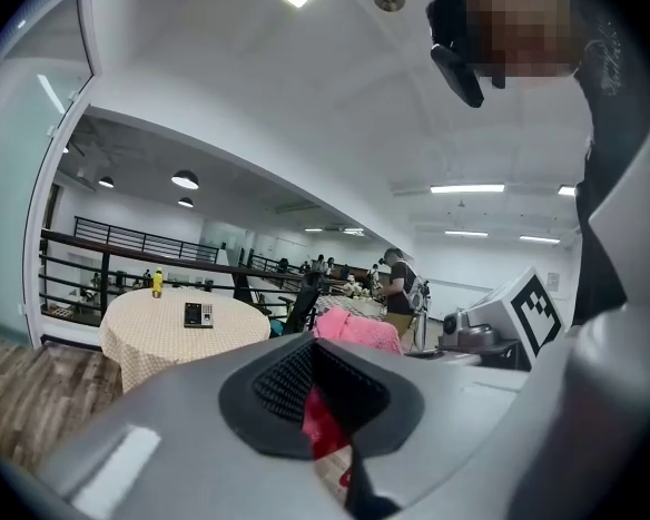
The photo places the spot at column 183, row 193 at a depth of 5.05 meters.
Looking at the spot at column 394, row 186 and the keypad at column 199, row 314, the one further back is the spot at column 394, row 186.
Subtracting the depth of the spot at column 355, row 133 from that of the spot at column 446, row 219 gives 2.47 meters.
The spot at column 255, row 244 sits 8.61 meters from the camera.
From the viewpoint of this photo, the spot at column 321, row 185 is 2.54 meters away.
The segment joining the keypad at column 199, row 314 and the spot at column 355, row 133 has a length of 3.71 meters.
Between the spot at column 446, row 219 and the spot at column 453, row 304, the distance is 3.11 meters.
